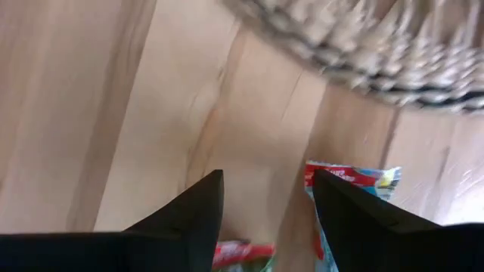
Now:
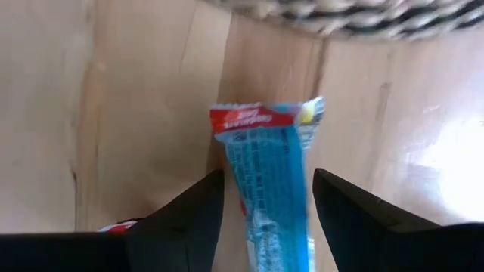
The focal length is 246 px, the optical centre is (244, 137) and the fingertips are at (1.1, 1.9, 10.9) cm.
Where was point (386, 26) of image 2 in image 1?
[450, 103]
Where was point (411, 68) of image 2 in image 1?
[470, 138]
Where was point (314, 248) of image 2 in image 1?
out of view
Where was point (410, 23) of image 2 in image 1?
[470, 103]
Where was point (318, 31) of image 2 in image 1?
[395, 102]
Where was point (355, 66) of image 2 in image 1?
[421, 132]
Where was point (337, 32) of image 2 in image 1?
[410, 104]
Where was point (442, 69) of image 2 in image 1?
out of view
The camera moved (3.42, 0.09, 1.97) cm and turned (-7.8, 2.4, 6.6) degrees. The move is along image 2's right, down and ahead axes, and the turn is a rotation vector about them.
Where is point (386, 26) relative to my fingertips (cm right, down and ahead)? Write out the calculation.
Same point in image 1: (450, 103)
Lens distortion: small
With the camera's turn undone = (450, 103) rotated by (7.8, -2.4, -6.6) degrees = (433, 47)
Shift in x = 433 - 386 = 47 px
Pixels from centre = 433 - 244 = 189 px
Depth = (focal length · move right - pixels from centre · move ahead) / shift = (246 · 3.42 - 189 · 1.97) / 47 = (841.32 - 372.33) / 47 = 468.99 / 47 = 10.0 cm
Right of the camera = (x - centre x) · depth / focal length = (386 - 244) · 10.0 / 246 = 5.8 cm
Down from the camera = (y - centre y) · depth / focal length = (26 - 137) · 10.0 / 246 = -4.5 cm
Offset = (right, down, depth) - fingertips = (5.8, -4.5, 10.0) - (1.1, 1.9, 10.9) = (4.7, -6.4, -0.9) cm
Would the fingertips close on that exact spot? no
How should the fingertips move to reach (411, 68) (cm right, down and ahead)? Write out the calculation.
Same point in image 1: (470, 138)
Lens distortion: small
With the camera's turn undone = (470, 138) rotated by (7.8, -2.4, -6.6) degrees = (452, 80)
Shift in x = 452 - 411 = 41 px
Pixels from centre = 452 - 244 = 208 px
Depth = (focal length · move right - pixels from centre · move ahead) / shift = (246 · 3.42 - 208 · 1.97) / 41 = (841.32 - 409.76) / 41 = 431.56 / 41 = 10.5 cm
Right of the camera = (x - centre x) · depth / focal length = (411 - 244) · 10.5 / 246 = 7.1 cm
Down from the camera = (y - centre y) · depth / focal length = (68 - 137) · 10.5 / 246 = -2.9 cm
Offset = (right, down, depth) - fingertips = (7.1, -2.9, 10.5) - (1.1, 1.9, 10.9) = (6.0, -4.8, -0.4) cm
Would the fingertips close on that exact spot? no
